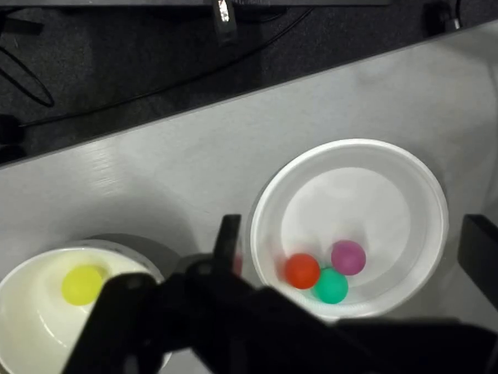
1. If only the right half of the picture were kept, would the part of the bowl at (27,325) be cropped out?
Yes.
2. Measuring x from the photo's centre, increasing to the right, is the purple ball at (349,258)'s horizontal error negative or positive?
Positive.
3. Which side edge of the image is the red ball at (302,270) not nearer to than the yellow ball at (83,284), right or left?
Left.
